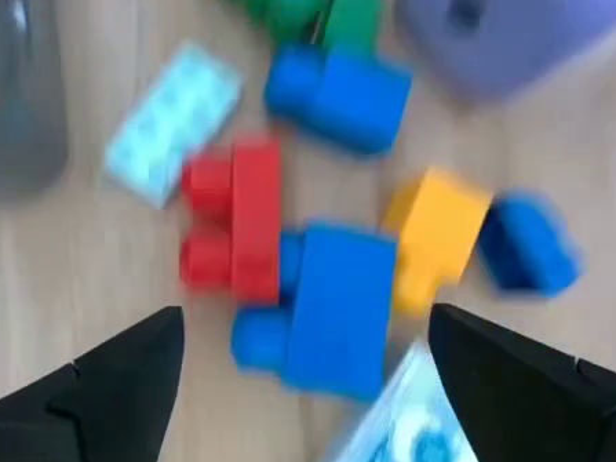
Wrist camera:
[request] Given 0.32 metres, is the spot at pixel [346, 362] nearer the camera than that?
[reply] Yes.
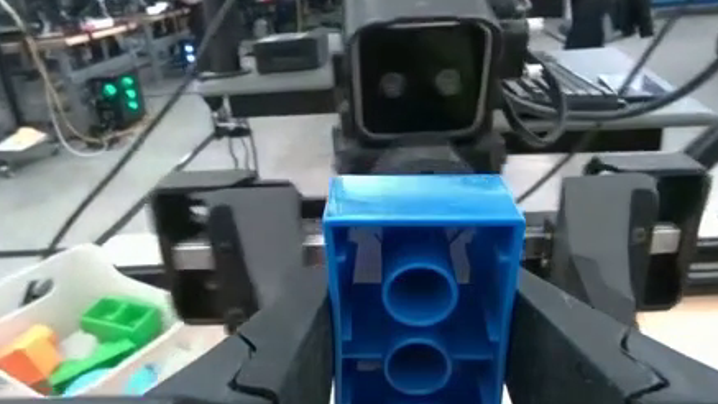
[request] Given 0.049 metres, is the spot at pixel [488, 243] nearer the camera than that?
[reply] No.
